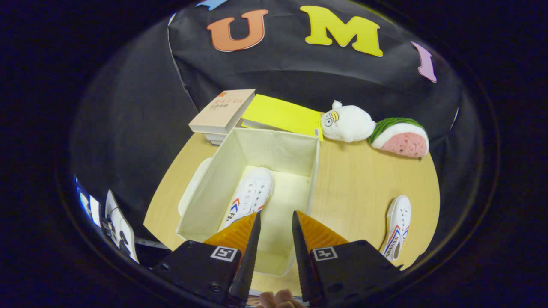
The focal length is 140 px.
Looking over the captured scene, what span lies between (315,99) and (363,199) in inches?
21.65

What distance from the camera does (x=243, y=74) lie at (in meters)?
0.549

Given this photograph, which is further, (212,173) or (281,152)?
(281,152)

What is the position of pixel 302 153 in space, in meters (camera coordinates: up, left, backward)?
(0.011, -0.055, -0.309)

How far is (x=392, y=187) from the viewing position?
0.324 metres

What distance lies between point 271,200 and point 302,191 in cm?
8.4

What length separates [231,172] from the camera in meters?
0.318

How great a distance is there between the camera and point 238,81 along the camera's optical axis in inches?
23.25

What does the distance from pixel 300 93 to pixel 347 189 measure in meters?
0.534

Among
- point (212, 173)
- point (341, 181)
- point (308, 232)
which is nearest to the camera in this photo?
point (308, 232)

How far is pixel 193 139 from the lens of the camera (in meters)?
0.536

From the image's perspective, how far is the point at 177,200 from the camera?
331 mm

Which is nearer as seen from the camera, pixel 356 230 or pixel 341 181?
pixel 356 230

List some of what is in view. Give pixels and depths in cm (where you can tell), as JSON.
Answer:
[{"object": "watermelon plush", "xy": [400, 136]}, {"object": "round wooden table", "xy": [355, 179], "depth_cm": 36.2}, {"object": "yellow book", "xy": [284, 115], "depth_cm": 43.6}, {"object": "white plush toy", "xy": [347, 123], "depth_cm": 38.2}, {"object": "cream fabric storage box", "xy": [222, 171], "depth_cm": 28.3}]

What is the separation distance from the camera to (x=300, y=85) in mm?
559

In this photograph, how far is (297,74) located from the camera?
0.510 meters

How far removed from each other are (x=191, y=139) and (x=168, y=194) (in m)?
0.322

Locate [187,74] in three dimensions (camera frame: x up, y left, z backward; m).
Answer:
(0.565, 0.530, -0.524)
